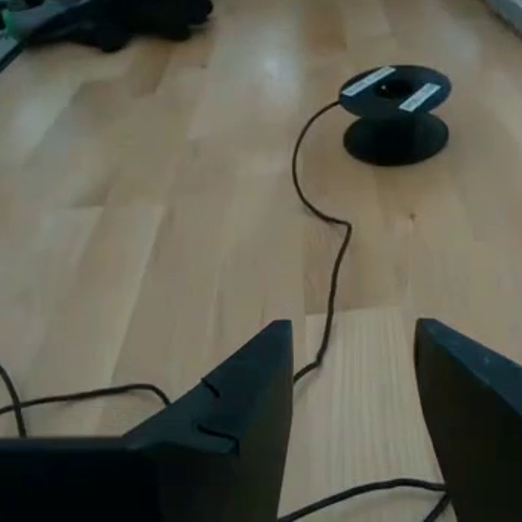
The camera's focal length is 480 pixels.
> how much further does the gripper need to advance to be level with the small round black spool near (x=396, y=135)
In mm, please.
220 mm
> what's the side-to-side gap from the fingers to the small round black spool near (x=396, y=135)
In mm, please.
45 mm to the right
